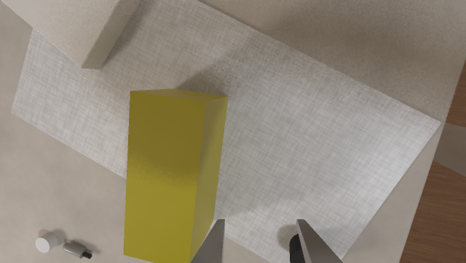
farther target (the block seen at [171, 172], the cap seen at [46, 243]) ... The cap.
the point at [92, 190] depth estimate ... 31.0 cm.
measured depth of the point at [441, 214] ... 112.7 cm.
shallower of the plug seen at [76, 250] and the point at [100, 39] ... The point at [100, 39].
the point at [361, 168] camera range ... 24.7 cm.
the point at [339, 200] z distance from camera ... 25.7 cm.
